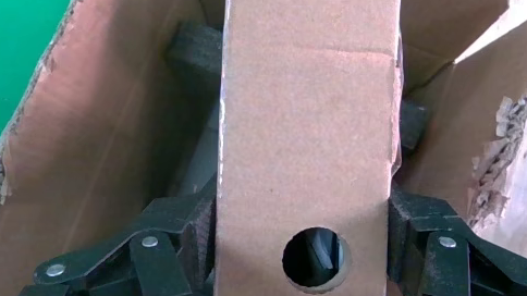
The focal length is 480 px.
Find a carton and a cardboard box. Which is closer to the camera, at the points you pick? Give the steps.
Carton: pixel (98, 119), depth ≈ 38.7 cm
Cardboard box: pixel (309, 119), depth ≈ 13.6 cm
Compare the depths: 13.6 < 38.7
Closer: cardboard box
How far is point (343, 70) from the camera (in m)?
0.137
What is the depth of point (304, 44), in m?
0.136
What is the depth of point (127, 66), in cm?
39.8
